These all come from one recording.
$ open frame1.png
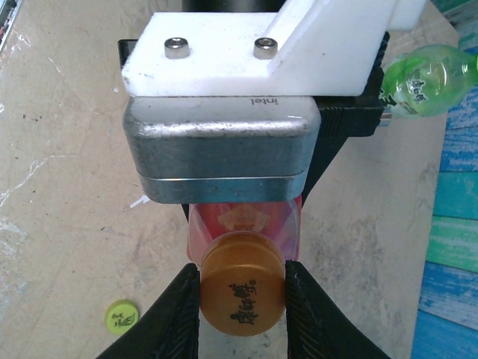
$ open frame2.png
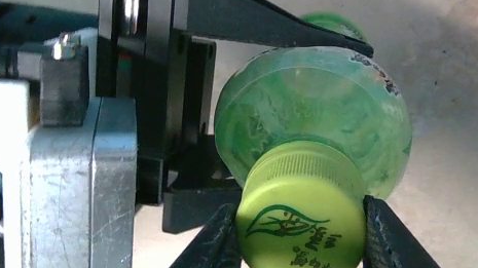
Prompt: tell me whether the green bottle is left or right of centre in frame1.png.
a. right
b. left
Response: a.

